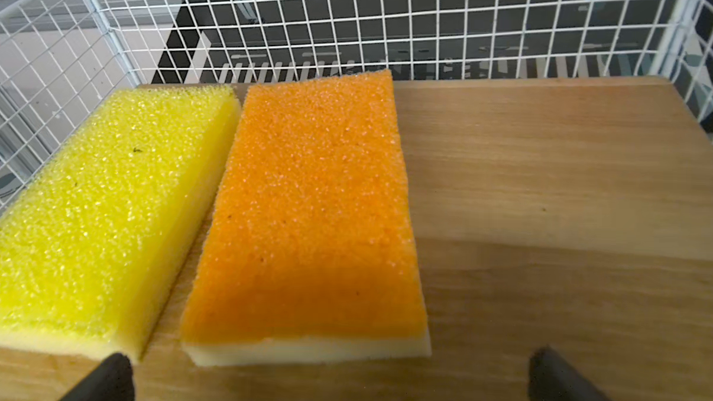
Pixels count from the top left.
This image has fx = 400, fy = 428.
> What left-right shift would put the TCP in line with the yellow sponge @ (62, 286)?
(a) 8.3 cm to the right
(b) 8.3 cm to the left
(b)
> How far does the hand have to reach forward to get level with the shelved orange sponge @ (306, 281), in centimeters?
2.4 cm
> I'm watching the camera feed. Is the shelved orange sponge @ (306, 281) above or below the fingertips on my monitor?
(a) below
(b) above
(b)
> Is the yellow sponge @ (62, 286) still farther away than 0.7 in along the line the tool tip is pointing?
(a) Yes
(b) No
(a)
